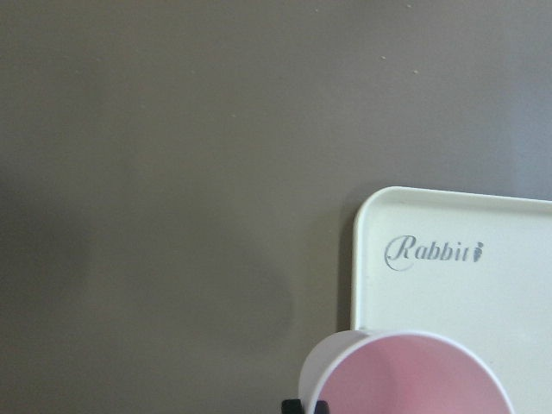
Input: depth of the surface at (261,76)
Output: Approximately 30.4 cm.
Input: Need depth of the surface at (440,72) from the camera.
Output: Approximately 34.5 cm.
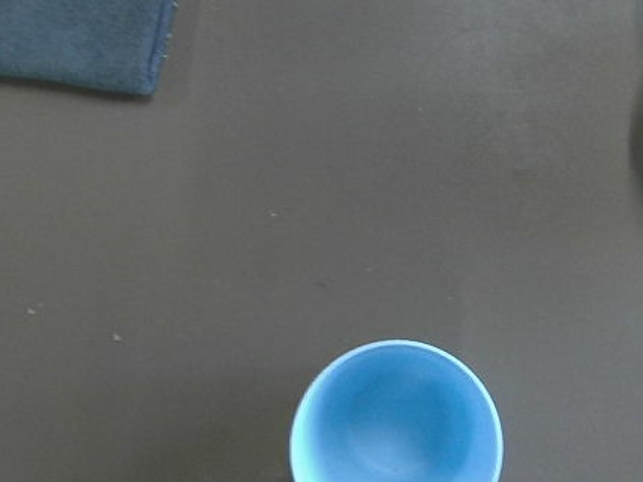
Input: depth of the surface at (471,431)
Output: Approximately 28.3 cm.
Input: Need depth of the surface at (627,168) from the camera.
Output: Approximately 33.6 cm.
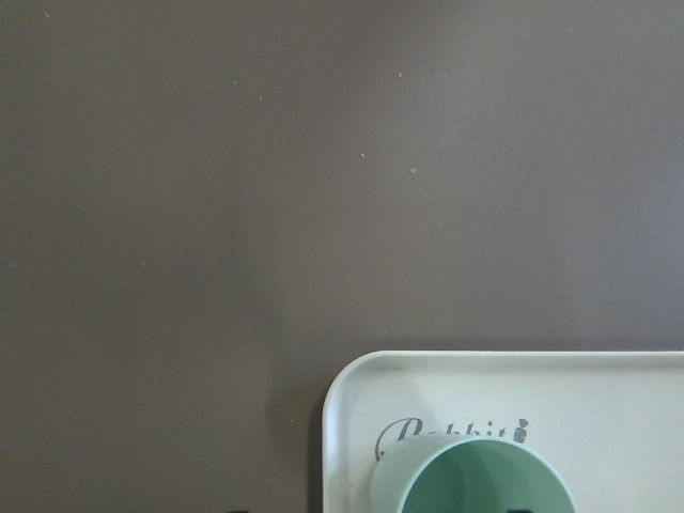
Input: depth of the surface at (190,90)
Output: Approximately 28.5 cm.
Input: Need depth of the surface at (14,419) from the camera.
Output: Approximately 23.8 cm.
